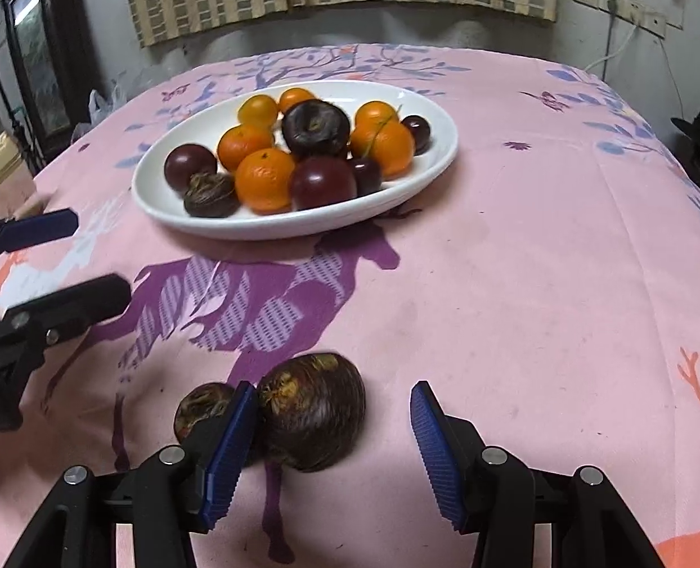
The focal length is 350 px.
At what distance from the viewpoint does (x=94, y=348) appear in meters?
0.164

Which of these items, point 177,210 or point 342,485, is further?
point 177,210

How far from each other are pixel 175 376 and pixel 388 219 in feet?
0.489

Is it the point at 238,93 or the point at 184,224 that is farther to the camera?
the point at 238,93

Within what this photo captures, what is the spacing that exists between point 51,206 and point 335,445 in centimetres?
43.6

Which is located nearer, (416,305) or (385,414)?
(385,414)

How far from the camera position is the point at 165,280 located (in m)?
0.192

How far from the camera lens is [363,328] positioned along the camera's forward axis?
6.26 inches

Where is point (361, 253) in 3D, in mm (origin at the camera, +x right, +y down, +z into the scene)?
(6, -17, 191)

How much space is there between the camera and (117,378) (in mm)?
150

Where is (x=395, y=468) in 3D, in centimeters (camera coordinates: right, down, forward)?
(1.7, 6.8, 11.5)

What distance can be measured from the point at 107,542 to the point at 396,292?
157mm

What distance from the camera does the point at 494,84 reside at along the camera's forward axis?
39.4cm

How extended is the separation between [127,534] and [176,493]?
0.088 meters

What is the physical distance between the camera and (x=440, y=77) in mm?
408

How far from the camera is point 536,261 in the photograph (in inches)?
6.86

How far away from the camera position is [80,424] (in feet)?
0.427

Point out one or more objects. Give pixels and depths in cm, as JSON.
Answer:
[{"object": "single pink cloth", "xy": [530, 255], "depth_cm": 17.7}]
